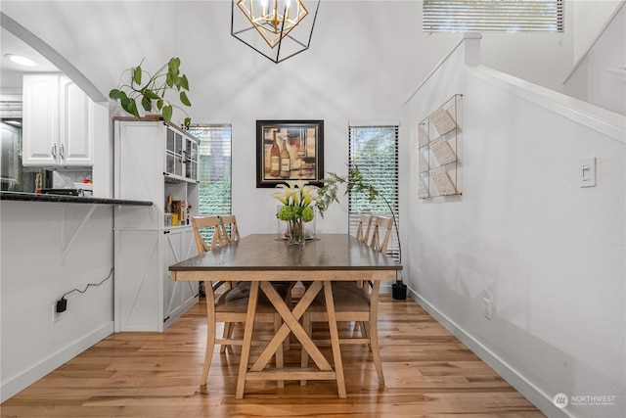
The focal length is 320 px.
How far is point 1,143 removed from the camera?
3.21m

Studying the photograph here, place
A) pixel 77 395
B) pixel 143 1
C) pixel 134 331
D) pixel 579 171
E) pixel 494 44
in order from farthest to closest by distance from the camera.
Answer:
pixel 494 44
pixel 143 1
pixel 134 331
pixel 77 395
pixel 579 171

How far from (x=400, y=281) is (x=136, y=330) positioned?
290cm

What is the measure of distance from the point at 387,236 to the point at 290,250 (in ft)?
2.18

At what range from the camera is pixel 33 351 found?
2004 millimetres

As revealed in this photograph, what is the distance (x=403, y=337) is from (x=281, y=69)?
345 cm

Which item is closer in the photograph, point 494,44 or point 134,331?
point 134,331

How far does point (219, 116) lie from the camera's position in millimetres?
4191

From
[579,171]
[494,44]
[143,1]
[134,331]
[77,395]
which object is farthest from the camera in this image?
[494,44]

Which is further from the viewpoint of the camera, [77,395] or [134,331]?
[134,331]

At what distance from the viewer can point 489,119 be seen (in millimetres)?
2207

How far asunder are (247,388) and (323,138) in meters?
3.04

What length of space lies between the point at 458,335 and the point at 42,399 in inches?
111

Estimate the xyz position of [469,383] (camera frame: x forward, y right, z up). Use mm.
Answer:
(1971, 948, -1058)

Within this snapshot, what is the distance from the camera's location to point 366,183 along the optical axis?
4207 millimetres

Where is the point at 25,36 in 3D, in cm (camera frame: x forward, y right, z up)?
(204, -181, 109)

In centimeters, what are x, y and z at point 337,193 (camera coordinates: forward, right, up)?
(420, 32, 20)

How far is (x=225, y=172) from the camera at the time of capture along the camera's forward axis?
4.23m

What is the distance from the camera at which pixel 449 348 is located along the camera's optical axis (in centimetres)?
247

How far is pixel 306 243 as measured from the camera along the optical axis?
2.61 meters

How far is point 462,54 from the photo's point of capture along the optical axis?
8.45ft

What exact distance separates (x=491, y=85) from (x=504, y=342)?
5.49 feet

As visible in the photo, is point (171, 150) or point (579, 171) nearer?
point (579, 171)
